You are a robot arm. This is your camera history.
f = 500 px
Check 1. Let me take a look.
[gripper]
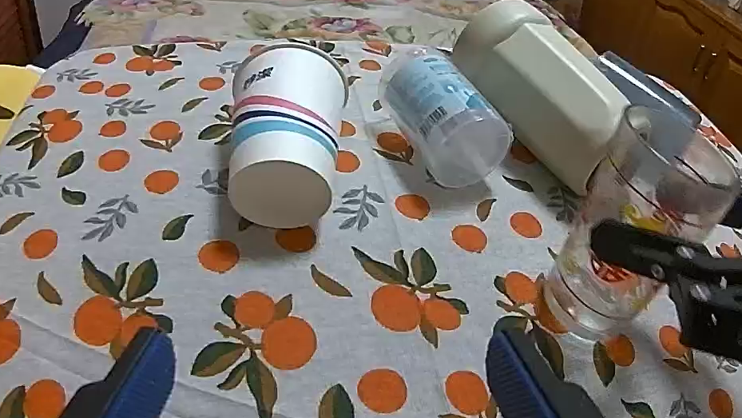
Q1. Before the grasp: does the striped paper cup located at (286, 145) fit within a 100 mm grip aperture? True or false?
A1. True

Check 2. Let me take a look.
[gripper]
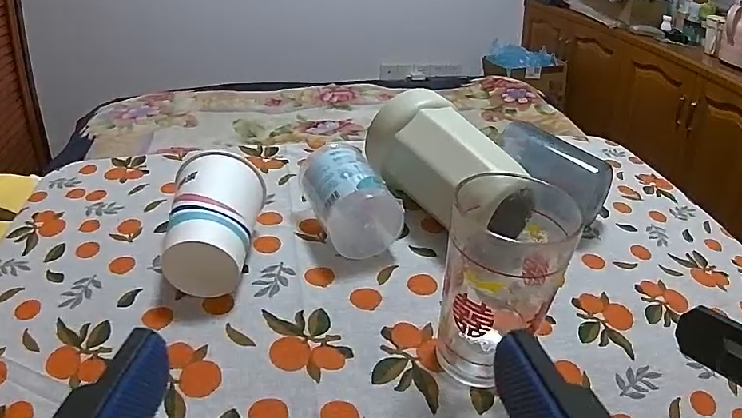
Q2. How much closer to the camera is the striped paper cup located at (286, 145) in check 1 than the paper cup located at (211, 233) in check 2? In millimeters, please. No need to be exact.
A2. 63 mm

